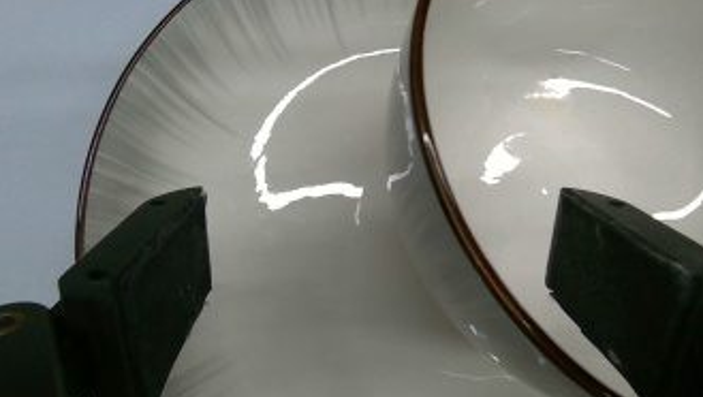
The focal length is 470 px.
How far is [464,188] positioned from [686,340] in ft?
0.285

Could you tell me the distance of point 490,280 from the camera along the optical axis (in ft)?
0.217

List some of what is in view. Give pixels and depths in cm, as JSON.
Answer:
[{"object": "bowl", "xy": [588, 120], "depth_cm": 15.0}, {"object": "plate", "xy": [248, 280], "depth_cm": 12.7}]

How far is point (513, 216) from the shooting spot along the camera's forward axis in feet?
0.478

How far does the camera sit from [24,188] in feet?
0.442

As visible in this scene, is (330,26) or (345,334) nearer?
(345,334)

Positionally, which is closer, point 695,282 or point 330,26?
point 695,282

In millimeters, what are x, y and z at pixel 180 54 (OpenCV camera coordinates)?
(-46, -38, 125)

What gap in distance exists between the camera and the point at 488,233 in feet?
0.469

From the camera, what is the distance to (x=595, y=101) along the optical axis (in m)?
0.148

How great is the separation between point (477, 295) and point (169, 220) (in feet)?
0.168

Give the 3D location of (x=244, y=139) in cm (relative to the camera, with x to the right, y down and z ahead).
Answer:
(-3.2, -1.7, 13.8)

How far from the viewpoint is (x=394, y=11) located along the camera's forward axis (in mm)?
153

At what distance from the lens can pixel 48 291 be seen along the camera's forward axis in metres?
0.127

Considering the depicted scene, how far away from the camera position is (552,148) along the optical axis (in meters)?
0.152

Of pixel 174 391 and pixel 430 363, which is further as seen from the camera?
pixel 430 363

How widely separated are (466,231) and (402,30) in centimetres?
10.6

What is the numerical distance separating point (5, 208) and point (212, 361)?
0.077 metres
